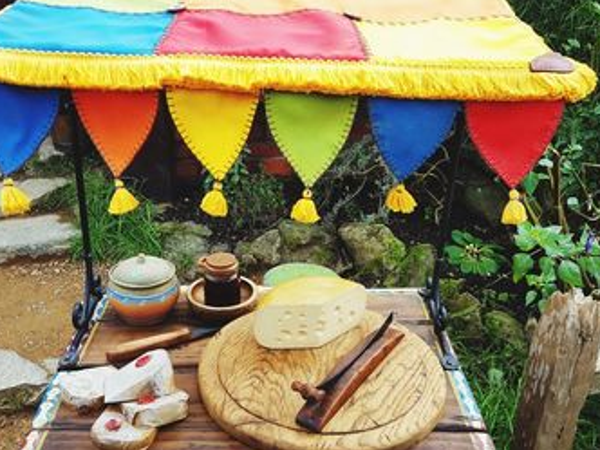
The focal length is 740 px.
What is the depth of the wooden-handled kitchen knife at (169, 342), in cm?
205.5
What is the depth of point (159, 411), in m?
1.76
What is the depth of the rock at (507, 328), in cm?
327.3
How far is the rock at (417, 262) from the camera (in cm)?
352.6
